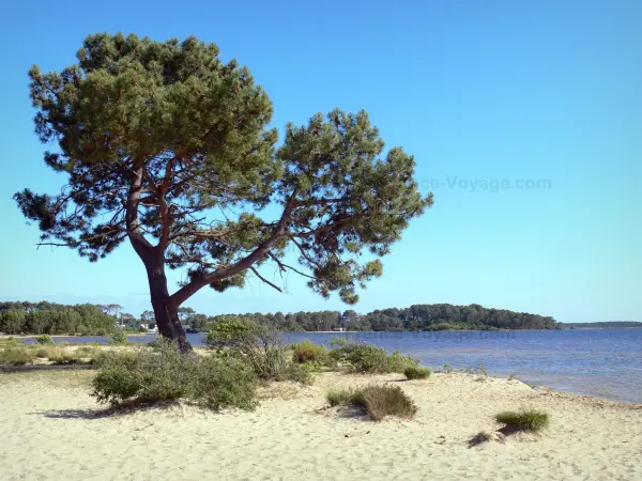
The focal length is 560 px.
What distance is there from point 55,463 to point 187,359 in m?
4.68

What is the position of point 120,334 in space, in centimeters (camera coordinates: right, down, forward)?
(-904, 422, 2538)

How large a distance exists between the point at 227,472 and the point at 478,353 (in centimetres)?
4123

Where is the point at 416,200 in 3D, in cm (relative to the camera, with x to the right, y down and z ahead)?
(301, -126, 1767)

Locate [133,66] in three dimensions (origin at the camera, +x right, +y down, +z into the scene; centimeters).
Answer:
(-536, -496, 1606)

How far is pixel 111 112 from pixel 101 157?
175 centimetres

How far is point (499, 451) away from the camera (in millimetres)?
8430

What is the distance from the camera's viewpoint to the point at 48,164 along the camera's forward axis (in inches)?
683

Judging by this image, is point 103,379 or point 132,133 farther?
point 132,133

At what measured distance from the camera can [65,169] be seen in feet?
54.1

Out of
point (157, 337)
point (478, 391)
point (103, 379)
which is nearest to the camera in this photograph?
point (103, 379)

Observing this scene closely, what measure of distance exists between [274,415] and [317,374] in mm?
8003

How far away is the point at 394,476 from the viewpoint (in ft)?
23.4

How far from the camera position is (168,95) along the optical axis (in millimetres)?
14781

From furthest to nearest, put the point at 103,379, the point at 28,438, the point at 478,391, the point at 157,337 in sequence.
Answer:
the point at 478,391
the point at 157,337
the point at 103,379
the point at 28,438

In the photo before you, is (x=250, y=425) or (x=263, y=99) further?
(x=263, y=99)

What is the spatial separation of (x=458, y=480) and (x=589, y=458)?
258 centimetres

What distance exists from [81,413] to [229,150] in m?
7.27

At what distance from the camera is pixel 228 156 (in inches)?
589

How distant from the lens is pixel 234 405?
11414mm

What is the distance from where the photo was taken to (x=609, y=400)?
16.9 metres

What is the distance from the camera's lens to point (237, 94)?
14.8 meters

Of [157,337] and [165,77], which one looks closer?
[157,337]
